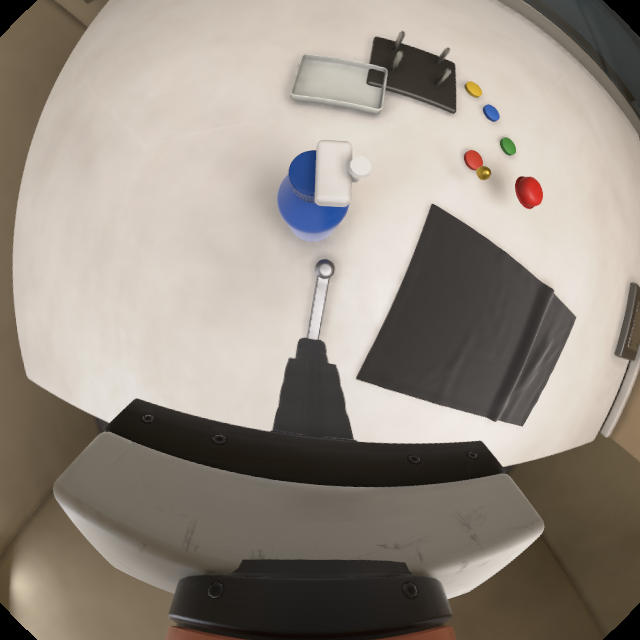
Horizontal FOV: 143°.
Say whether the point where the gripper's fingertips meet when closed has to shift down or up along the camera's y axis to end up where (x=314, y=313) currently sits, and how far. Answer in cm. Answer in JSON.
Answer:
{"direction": "up", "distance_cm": 3.6}

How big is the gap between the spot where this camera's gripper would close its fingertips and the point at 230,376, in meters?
0.25

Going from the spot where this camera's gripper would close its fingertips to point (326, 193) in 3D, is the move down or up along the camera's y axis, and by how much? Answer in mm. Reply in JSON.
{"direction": "up", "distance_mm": 99}

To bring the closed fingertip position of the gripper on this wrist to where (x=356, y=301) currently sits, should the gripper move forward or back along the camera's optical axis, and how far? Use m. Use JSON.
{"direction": "forward", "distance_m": 0.168}

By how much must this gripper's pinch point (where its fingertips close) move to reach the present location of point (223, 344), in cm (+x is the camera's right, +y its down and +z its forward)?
(-14.4, 1.2, 17.8)

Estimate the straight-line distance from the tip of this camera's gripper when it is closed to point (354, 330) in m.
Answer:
0.19

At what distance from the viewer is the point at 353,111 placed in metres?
0.30

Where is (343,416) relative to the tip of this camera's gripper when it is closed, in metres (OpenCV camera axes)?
(0.018, 0.015, -0.101)

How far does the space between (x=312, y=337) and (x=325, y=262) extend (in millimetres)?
110

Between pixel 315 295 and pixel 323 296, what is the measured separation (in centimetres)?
1.1

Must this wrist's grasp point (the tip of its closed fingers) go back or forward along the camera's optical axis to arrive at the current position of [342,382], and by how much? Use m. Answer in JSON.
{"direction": "forward", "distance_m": 0.199}

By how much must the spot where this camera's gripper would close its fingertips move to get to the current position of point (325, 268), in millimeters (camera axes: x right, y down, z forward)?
(16, -97, 144)

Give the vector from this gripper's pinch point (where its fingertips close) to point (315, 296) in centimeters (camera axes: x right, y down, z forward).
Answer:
(0.2, -6.0, 15.6)

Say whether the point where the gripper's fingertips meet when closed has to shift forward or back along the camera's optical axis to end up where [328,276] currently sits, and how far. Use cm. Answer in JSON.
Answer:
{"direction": "forward", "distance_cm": 14.8}

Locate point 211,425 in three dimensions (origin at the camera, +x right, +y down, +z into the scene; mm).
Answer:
(-33, 32, 69)

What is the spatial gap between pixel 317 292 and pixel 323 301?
0.051ft

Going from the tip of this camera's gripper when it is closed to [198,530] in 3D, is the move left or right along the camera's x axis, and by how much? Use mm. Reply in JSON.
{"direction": "left", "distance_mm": 16}

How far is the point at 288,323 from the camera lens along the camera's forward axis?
37.9 cm

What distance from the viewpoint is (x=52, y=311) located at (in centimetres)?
35.6

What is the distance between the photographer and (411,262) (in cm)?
35.7
